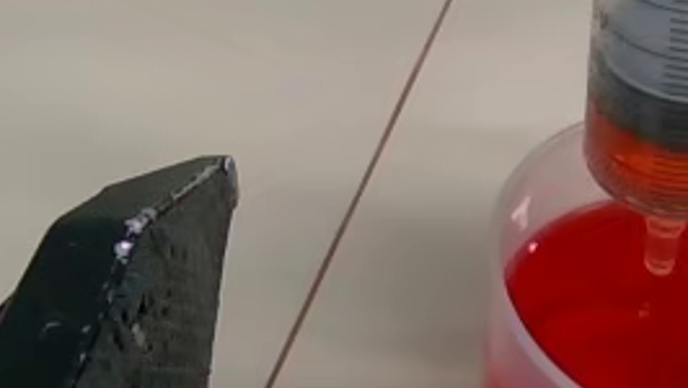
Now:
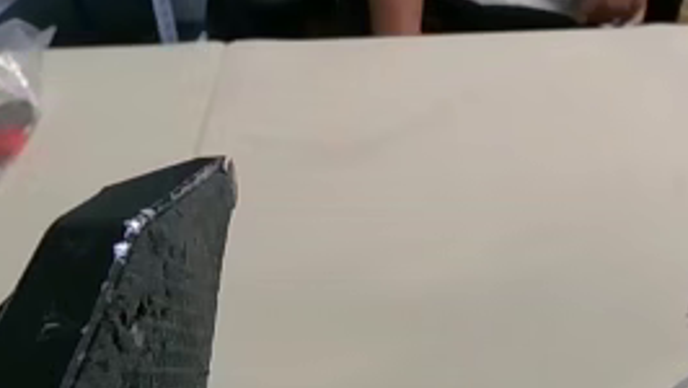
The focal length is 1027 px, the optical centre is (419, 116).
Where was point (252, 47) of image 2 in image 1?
out of view
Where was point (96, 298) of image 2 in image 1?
on the gripper
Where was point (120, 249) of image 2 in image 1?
on the gripper
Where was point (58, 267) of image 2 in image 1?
on the gripper
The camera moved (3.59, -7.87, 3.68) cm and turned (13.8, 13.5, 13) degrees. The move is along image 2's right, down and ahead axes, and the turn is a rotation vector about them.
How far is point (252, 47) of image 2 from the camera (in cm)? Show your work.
Same point in image 1: out of view, so can't triangulate
Estimated depth ≈ 75.1 cm
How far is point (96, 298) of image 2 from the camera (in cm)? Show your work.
Same point in image 1: it moves with the camera, so can't triangulate
Estimated depth ≈ 7.0 cm
